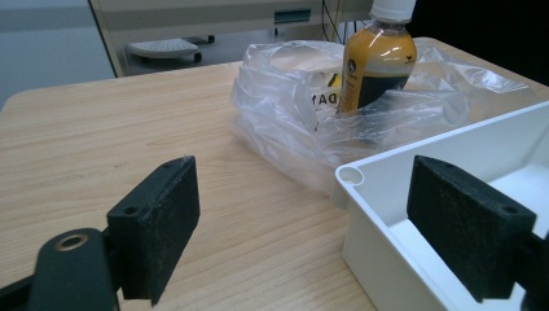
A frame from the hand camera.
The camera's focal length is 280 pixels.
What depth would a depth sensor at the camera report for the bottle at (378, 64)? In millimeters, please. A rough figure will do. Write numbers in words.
Two hundred eighteen millimetres.
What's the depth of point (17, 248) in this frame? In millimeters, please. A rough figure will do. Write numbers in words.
Two hundred twenty-two millimetres.
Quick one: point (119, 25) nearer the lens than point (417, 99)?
No.
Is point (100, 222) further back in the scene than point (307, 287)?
Yes.
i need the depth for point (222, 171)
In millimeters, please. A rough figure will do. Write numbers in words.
Two hundred ninety-one millimetres.
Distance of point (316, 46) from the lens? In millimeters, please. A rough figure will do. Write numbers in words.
Three hundred forty-eight millimetres.
